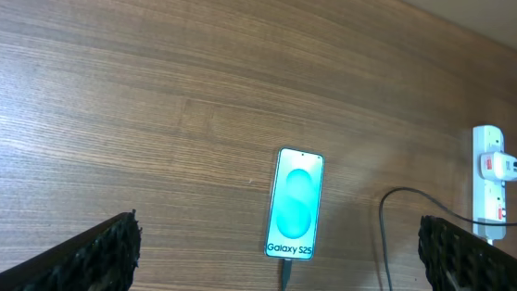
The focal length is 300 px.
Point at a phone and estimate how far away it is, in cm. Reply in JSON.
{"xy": [291, 232], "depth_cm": 40.7}
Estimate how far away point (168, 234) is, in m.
0.36
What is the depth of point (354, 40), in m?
0.52
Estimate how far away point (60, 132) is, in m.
0.34
